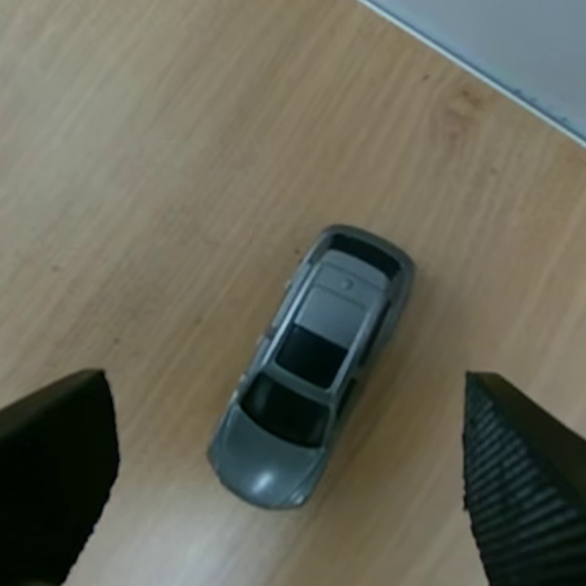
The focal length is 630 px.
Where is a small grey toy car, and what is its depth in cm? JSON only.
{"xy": [347, 292], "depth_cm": 13.9}
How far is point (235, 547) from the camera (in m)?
0.150
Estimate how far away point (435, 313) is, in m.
0.159
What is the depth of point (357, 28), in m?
0.169
